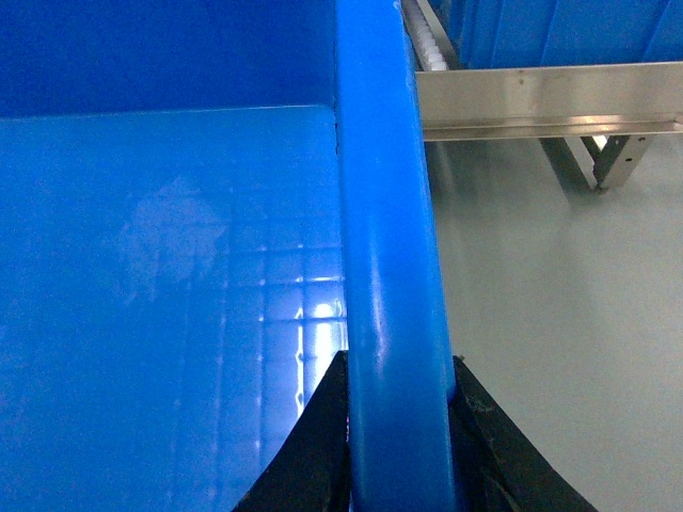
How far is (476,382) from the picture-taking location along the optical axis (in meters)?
0.084

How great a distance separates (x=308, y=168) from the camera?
0.273 metres

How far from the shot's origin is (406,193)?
80 mm

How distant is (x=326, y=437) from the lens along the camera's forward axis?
0.069 m

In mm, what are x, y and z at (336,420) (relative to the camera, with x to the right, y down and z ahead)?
(-2, 27, 73)

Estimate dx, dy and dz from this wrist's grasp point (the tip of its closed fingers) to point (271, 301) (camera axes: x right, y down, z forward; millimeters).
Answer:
(-52, -2, 140)

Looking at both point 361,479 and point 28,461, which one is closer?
point 361,479

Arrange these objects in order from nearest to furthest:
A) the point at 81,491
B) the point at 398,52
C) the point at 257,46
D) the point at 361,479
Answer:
the point at 361,479
the point at 398,52
the point at 81,491
the point at 257,46

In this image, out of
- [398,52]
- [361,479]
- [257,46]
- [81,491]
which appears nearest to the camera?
[361,479]

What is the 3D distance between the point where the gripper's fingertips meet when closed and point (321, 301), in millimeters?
143

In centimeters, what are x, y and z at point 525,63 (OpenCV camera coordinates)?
(23.4, -26.7, 56.5)

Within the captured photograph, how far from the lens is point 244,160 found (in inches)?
10.81

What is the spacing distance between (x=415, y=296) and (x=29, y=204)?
0.939 ft

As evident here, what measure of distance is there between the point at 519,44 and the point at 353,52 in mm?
556

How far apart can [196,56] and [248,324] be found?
0.534ft

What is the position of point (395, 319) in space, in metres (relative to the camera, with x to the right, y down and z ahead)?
(0.008, 0.009, 0.073)

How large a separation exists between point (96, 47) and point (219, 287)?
0.158 metres

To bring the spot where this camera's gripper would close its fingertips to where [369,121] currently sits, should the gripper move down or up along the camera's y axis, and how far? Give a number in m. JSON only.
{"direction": "up", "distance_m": 0.052}

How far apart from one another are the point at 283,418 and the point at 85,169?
0.202m

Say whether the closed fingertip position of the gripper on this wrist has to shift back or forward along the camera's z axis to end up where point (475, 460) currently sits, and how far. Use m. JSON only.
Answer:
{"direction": "back", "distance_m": 0.026}

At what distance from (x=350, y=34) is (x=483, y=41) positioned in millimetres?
542

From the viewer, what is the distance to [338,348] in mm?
228

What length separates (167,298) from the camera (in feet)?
0.794

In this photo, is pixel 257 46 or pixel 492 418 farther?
pixel 257 46

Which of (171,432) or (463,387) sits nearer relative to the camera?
(463,387)

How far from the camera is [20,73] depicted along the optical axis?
259 millimetres

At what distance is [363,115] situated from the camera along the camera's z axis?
0.086m
